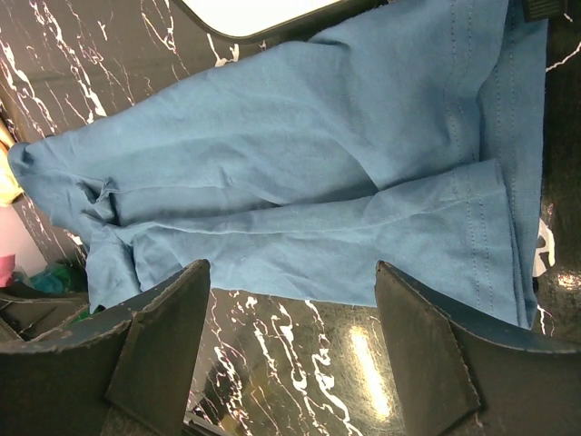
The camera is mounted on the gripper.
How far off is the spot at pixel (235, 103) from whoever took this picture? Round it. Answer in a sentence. The spot at pixel (235, 103) has a depth from the camera of 23cm.
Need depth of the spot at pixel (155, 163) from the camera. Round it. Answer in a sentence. The spot at pixel (155, 163) appears at a camera distance of 34cm.
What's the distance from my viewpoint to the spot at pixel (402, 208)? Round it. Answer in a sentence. The depth of the spot at pixel (402, 208) is 18cm.
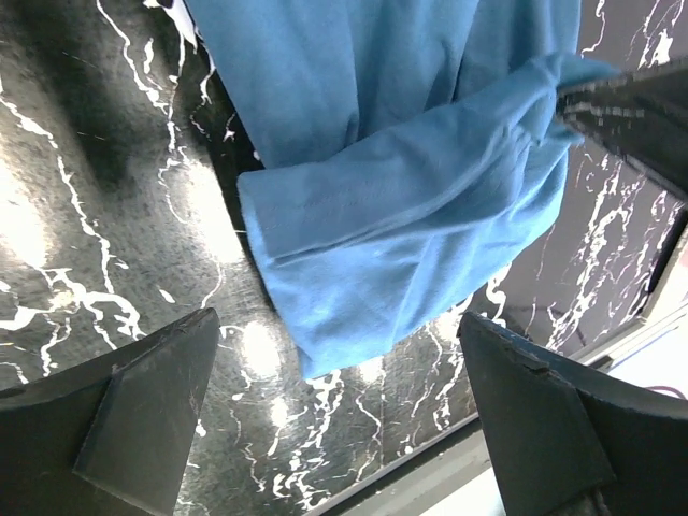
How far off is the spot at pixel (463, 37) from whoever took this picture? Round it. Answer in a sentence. The spot at pixel (463, 37) has a depth from the camera of 19cm.
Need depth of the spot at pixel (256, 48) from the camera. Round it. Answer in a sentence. The spot at pixel (256, 48) appears at a camera distance of 16cm.
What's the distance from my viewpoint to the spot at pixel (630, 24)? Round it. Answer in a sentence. The depth of the spot at pixel (630, 24) is 28cm.
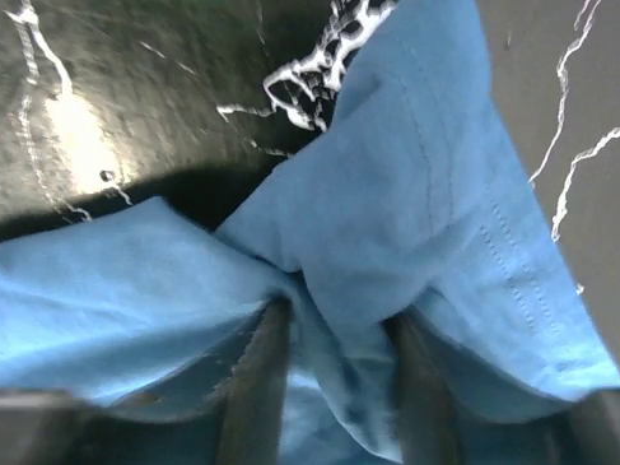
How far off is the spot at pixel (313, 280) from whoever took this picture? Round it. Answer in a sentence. The spot at pixel (313, 280) has a depth from the camera of 13cm.
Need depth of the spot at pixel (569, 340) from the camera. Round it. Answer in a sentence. The spot at pixel (569, 340) appears at a camera distance of 16cm.
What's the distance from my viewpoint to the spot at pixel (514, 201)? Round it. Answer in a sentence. The depth of the spot at pixel (514, 201) is 14cm.
